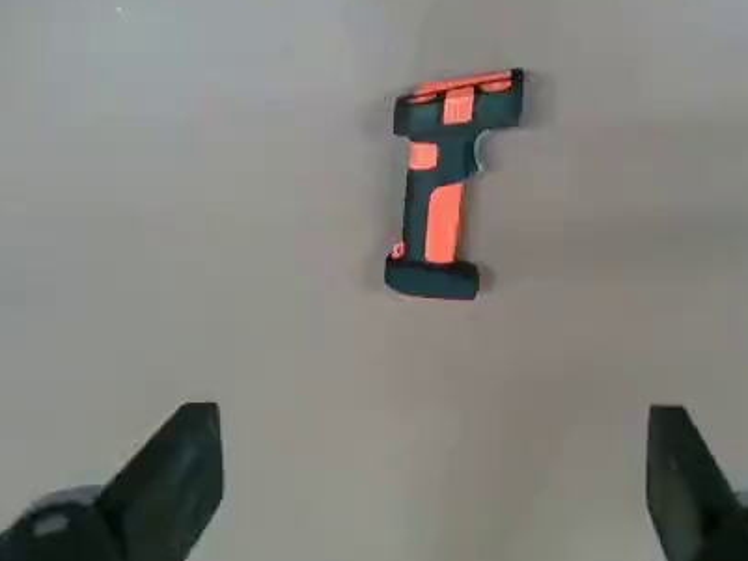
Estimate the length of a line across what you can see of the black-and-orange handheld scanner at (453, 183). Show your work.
Real size ≈ 18.2 cm
Edges: (447, 299), (460, 79)
Apparent size = √((460 − 447)² + (299 − 79)²) = 220 px
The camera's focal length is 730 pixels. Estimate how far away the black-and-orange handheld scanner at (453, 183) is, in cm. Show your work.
Depth = focal length × real size / apparent size = 730 × 18.2 / 220 = 60.4 cm
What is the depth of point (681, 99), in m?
0.609
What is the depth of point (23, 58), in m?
0.587
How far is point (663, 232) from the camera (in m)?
0.626
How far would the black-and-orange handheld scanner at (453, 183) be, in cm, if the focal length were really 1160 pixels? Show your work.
Depth = focal length × real size / apparent size = 1160 × 18.2 / 220 = 96.0 cm
